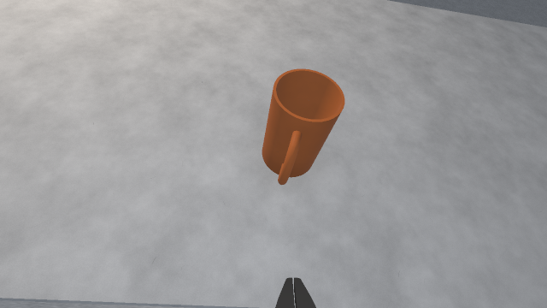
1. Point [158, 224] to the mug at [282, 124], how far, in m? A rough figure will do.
About 0.17 m.
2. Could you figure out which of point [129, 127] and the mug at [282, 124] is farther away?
Point [129, 127], it's more distant.
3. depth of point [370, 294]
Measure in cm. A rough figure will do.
Maybe 26 cm.
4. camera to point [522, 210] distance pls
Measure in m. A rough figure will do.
The depth is 0.34 m.
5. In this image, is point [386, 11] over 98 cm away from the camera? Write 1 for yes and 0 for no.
0
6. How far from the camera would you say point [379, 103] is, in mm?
The depth is 423 mm.
